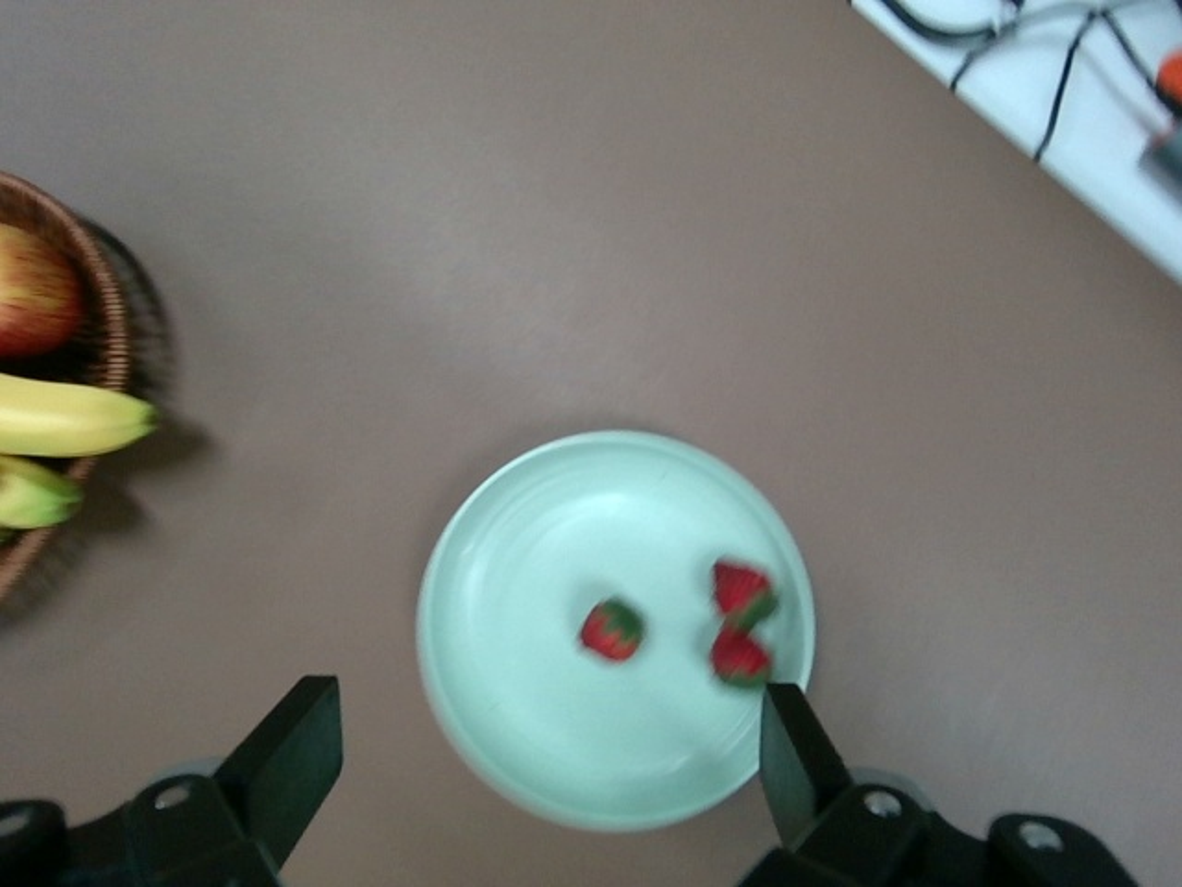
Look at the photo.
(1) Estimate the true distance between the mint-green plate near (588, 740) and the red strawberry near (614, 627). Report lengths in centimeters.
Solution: 7.3
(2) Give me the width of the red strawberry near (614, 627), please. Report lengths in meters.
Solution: 0.029
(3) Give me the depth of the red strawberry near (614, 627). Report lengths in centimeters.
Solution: 35.5
